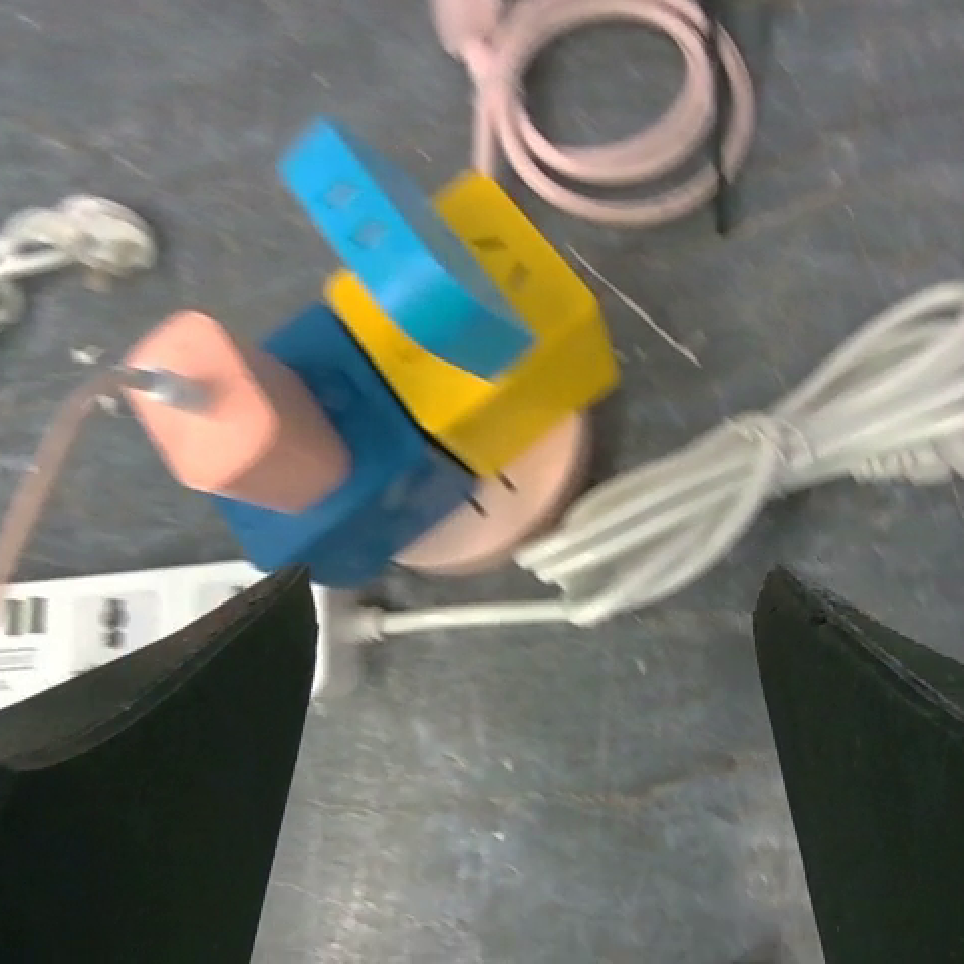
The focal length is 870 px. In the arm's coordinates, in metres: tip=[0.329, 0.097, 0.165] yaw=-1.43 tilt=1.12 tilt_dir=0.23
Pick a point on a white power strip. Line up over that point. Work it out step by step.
White power strip: at (77, 621)
Where the gripper would land: (621, 633)
Gap right in the image ≈ -0.191 m
Gap up in the image ≈ 0.004 m
Image right, in the arm's axes = (cos(yaw), sin(yaw)) = (cos(-1.43), sin(-1.43)) = (0.140, -0.990)
Image up, in the arm's axes = (-sin(yaw), cos(yaw)) = (0.990, 0.140)
Move = gap right × image right + gap up × image up = -0.191 × (0.140, -0.990) + 0.004 × (0.990, 0.140) = (-0.023, 0.190) m
Target = tip + move = (0.329, 0.097) + (-0.023, 0.190) = (0.306, 0.287) m
Distance to move = √((-0.023)² + 0.190²) = 0.191 m
Lined up to begin with (within 0.02 m)? 0.191 ≥ 0.02, so no
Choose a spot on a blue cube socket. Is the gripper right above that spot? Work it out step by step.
Blue cube socket: at (374, 215)
Where the gripper would land: (621, 633)
Gap right in the image ≈ -0.038 m
Gap up in the image ≈ 0.081 m
Image right, in the arm's axes = (cos(yaw), sin(yaw)) = (cos(-1.43), sin(-1.43)) = (0.140, -0.990)
Image up, in the arm's axes = (-sin(yaw), cos(yaw)) = (0.990, 0.140)
Move = gap right × image right + gap up × image up = -0.038 × (0.140, -0.990) + 0.081 × (0.990, 0.140) = (0.075, 0.049) m
Target = tip + move = (0.329, 0.097) + (0.075, 0.049) = (0.404, 0.146) m
Distance to move = √(0.075² + 0.049²) = 0.090 m
Lined up (within 0.02 m)? 0.090 ≥ 0.02, so no
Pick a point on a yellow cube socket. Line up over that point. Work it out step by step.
Yellow cube socket: at (487, 416)
Where the gripper would land: (621, 633)
Gap right in the image ≈ -0.030 m
Gap up in the image ≈ 0.057 m
Image right, in the arm's axes = (cos(yaw), sin(yaw)) = (cos(-1.43), sin(-1.43)) = (0.140, -0.990)
Image up, in the arm's axes = (-sin(yaw), cos(yaw)) = (0.990, 0.140)
Move = gap right × image right + gap up × image up = -0.030 × (0.140, -0.990) + 0.057 × (0.990, 0.140) = (0.052, 0.038) m
Target = tip + move = (0.329, 0.097) + (0.052, 0.038) = (0.381, 0.135) m
Distance to move = √(0.052² + 0.038²) = 0.064 m
Lined up to begin with (within 0.02 m)? 0.064 ≥ 0.02, so no
